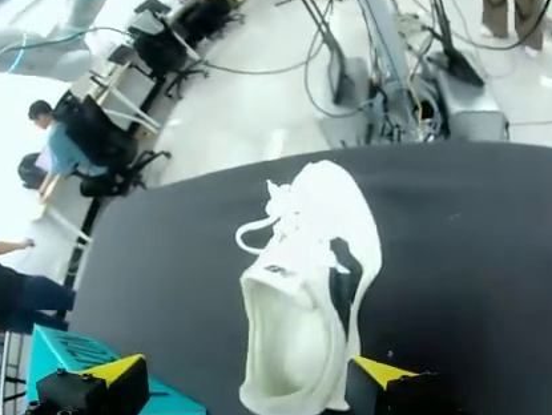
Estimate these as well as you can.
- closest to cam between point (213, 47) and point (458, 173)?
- Point (458, 173)
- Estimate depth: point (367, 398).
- 0.076 m
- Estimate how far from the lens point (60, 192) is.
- 2.343 m
